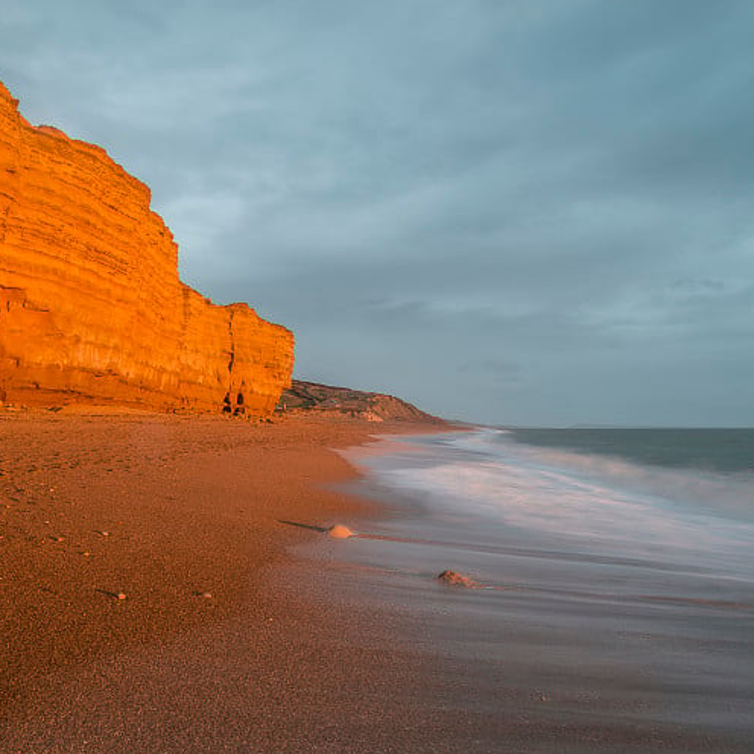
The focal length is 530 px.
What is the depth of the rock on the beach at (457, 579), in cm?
447.7
